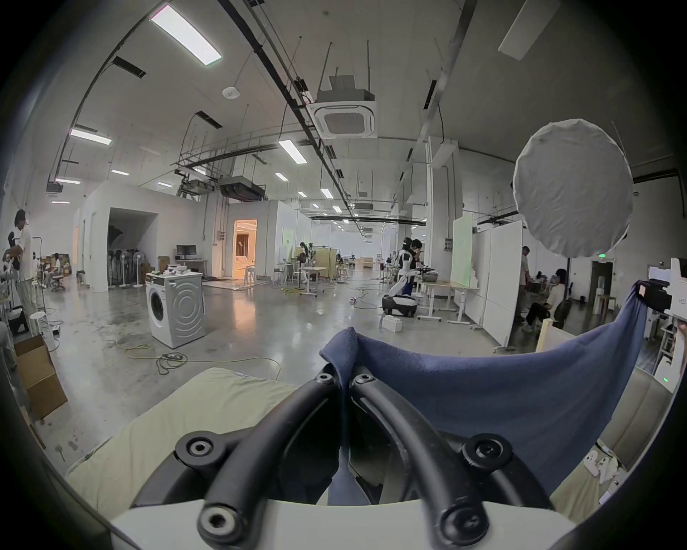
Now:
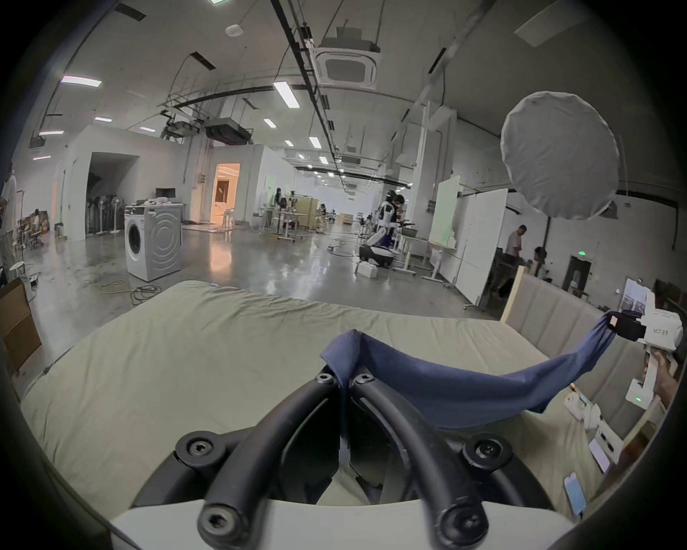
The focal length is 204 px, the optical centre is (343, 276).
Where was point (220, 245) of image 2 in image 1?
[243, 302]
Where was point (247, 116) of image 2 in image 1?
[258, 172]
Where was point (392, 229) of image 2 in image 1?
[412, 277]
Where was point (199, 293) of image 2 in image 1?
[227, 385]
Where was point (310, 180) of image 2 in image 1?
[326, 227]
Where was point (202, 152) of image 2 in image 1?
[219, 209]
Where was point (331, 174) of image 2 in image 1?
[346, 221]
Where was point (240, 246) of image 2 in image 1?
[264, 305]
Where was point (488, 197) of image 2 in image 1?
[503, 231]
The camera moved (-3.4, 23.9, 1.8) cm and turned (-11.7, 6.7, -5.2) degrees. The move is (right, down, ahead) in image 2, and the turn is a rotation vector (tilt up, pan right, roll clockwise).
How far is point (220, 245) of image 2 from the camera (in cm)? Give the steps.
In image 1: (243, 302)
Lens distortion: too large to triangulate
Depth ≈ 373.5 cm
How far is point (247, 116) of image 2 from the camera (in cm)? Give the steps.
In image 1: (258, 172)
Lens distortion: too large to triangulate
Depth ≈ 512.9 cm
